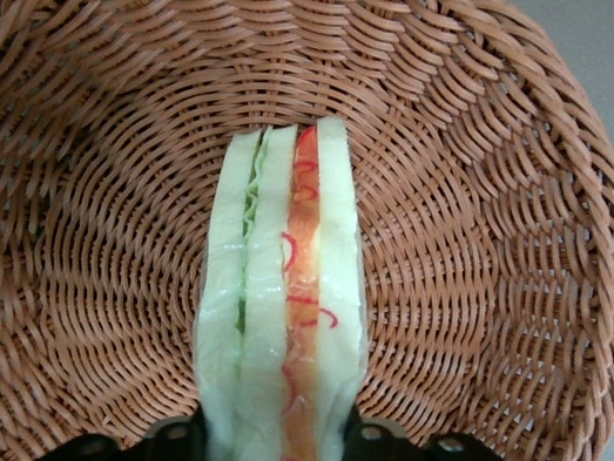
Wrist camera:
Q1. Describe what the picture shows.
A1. A sandwich with pale bread and colourful fillings is seen between dark gripper parts, with a round woven basket around it and a bit of grey surface in the corner.

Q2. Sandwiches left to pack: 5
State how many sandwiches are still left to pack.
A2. 5 sandwiches

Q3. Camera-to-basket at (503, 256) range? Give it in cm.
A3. 20.2 centimeters.

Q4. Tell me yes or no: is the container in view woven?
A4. Yes, it is.

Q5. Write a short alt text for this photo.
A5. A sandwich with green and orange-red fillings held by a black gripper above a brown wicker basket.

